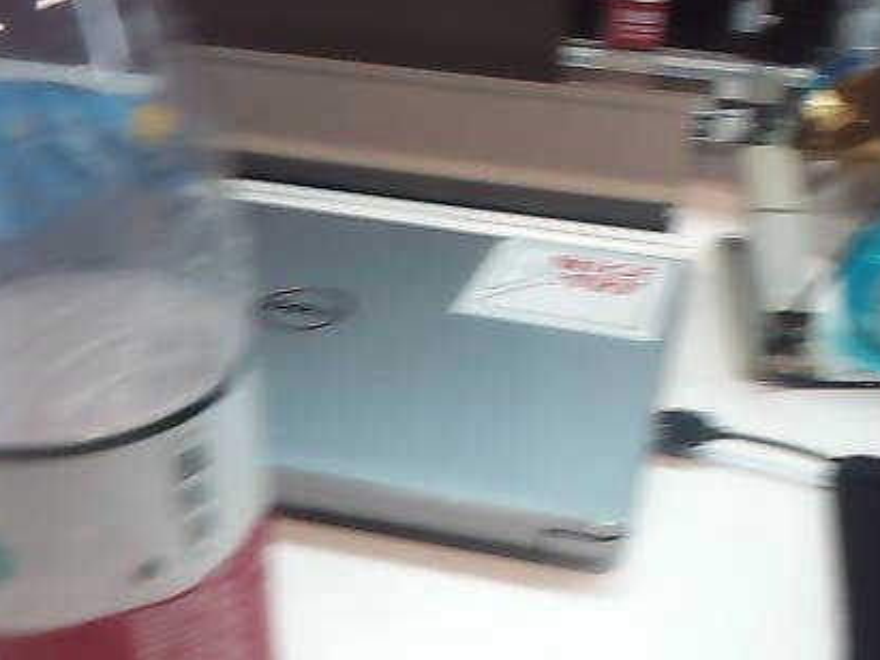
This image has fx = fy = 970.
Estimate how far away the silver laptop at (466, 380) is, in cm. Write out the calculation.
Actual size ~ 15.5 cm
Edge pixels: (262, 353), (651, 405)
Apparent size = sqrt((651 - 262)**2 + (405 - 353)**2) = 392 px
Depth = focal length * actual size / apparent size = 970 * 15.5 / 392 = 38.4 cm
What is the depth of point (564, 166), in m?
0.644
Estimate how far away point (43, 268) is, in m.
0.136
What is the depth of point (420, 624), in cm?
29.8
